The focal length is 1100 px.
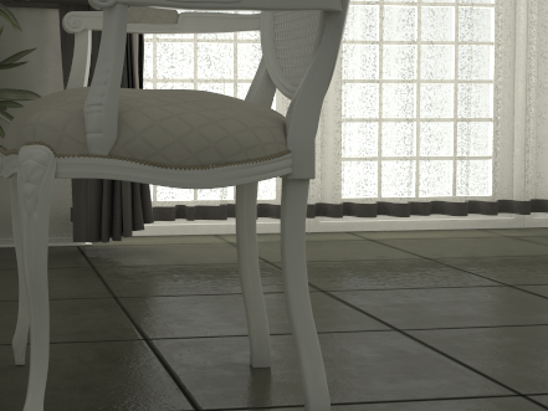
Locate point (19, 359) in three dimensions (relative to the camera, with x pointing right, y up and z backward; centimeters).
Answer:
(-53, -32, -224)

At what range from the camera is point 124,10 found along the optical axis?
1.69 metres

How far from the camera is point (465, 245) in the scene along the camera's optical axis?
4414mm

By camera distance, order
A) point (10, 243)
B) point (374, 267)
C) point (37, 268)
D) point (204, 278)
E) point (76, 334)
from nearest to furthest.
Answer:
point (37, 268), point (76, 334), point (204, 278), point (374, 267), point (10, 243)

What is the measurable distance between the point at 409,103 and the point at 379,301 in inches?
61.8

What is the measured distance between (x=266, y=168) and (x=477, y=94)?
3000 millimetres

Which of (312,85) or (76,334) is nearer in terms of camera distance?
(312,85)

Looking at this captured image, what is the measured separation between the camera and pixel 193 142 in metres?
1.76

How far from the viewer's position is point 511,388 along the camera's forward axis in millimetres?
2155

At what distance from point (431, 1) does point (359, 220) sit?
3.25 ft

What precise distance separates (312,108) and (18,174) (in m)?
0.51

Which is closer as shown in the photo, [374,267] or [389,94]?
[374,267]

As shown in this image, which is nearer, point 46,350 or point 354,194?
point 46,350

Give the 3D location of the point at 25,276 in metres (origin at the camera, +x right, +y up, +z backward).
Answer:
(-0.39, -0.11, -1.70)

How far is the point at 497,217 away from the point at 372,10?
3.90 ft

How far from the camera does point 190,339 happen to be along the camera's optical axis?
8.35 feet

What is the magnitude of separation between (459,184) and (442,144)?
19 centimetres

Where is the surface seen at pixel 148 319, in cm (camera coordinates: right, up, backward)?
(-32, -29, -278)

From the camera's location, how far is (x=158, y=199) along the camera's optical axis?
14.1 ft

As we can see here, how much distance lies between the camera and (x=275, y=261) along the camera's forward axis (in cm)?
389

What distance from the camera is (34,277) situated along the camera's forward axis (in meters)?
1.69

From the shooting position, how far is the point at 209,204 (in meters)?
4.35

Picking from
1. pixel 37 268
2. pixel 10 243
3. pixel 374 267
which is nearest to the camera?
pixel 37 268
